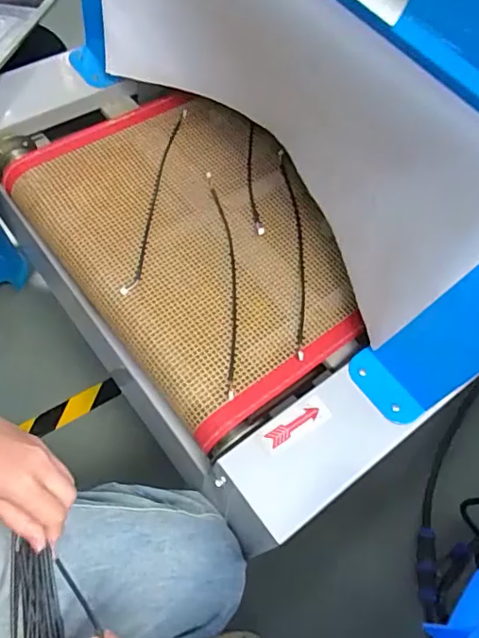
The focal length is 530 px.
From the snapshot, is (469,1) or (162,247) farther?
(162,247)

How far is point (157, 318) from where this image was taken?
527 millimetres

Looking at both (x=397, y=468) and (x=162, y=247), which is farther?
(x=397, y=468)

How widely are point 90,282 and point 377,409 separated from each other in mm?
316

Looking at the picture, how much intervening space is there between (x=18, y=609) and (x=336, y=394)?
33.5cm

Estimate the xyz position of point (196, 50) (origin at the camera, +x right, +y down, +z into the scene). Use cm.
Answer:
(-4.8, -28.6, 56.0)

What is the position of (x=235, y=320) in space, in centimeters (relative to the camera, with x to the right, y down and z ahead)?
(-0.5, 0.1, 53.4)

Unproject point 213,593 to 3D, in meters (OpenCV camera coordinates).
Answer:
(-0.025, 0.254, 0.488)

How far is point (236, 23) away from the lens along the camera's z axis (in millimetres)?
494

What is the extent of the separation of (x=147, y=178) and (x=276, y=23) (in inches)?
9.01

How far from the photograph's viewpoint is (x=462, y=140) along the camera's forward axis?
1.114ft

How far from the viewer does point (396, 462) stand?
3.668 ft

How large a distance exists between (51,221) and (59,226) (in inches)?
0.47

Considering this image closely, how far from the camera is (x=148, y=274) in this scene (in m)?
0.549

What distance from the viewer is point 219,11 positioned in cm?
49.8

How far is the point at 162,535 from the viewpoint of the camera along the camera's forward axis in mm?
489

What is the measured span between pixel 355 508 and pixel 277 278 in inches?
28.51

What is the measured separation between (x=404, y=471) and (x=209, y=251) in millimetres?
759

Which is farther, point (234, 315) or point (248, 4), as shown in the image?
point (234, 315)

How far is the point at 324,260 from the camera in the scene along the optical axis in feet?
1.946

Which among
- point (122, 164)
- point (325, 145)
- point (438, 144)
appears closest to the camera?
point (438, 144)

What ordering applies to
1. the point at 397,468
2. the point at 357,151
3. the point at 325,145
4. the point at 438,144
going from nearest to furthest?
the point at 438,144, the point at 357,151, the point at 325,145, the point at 397,468

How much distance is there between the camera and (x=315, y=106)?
0.483 m
